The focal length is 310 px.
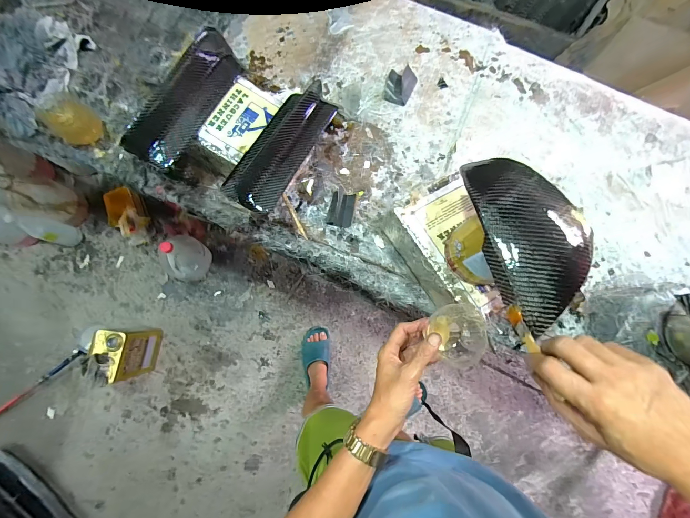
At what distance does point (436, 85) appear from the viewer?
0.711 metres

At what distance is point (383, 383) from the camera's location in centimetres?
38.4

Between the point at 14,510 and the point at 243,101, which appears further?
the point at 14,510

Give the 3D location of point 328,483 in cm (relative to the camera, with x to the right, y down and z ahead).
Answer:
(-1.7, 24.0, 33.7)

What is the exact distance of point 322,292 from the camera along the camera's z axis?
1.321 m

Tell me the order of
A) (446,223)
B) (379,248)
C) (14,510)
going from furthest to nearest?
1. (14,510)
2. (379,248)
3. (446,223)

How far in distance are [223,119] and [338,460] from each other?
1.813ft

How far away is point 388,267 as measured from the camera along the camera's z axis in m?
0.619

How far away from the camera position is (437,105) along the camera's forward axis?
2.314ft

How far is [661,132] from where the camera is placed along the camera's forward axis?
68.7cm

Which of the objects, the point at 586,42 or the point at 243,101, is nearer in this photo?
the point at 243,101

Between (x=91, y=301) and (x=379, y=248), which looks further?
(x=91, y=301)

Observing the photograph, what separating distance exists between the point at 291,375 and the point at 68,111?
1.039 meters

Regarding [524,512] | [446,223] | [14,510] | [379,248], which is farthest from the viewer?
[14,510]

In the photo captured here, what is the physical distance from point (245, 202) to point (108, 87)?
0.460 m

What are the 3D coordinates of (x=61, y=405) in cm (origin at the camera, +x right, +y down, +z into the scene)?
(-105.1, 54.3, 116.7)

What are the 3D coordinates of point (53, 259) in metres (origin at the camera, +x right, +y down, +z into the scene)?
(-1.166, 0.003, 1.262)

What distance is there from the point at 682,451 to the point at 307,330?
3.752ft

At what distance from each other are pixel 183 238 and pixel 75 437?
79.9 centimetres

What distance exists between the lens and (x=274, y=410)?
122.5 centimetres

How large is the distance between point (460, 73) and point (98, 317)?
4.874 feet

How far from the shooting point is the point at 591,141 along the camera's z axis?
682 mm

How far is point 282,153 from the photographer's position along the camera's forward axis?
544 mm
